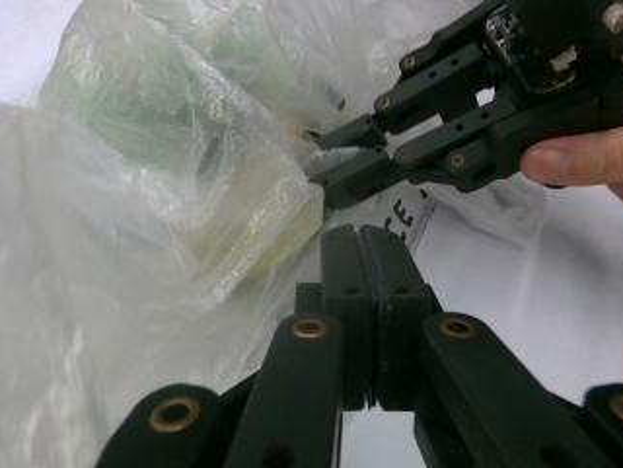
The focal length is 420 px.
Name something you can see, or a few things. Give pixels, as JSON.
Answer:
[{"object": "clear crumpled plastic bag", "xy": [51, 254]}]

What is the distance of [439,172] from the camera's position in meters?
0.17

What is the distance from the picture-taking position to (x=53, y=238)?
18.2 cm

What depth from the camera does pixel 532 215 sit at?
0.26 metres

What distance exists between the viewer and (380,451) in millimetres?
175

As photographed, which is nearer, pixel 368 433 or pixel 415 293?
pixel 415 293

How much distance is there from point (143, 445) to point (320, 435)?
21 millimetres

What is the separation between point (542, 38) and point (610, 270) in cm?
18.1

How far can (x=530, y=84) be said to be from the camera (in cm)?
14.8

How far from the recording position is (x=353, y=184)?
18.6 cm

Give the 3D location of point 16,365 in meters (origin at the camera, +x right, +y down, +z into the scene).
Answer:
(-0.109, 0.048, 0.156)

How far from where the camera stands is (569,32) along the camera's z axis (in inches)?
5.20

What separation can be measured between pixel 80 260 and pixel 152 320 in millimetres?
41

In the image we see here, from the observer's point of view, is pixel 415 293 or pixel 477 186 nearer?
pixel 415 293

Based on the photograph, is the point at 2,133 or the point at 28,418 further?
the point at 2,133

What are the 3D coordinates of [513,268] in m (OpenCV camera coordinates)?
(0.115, 0.019, 0.238)

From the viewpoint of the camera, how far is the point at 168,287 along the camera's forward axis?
182mm

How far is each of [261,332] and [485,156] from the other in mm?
117
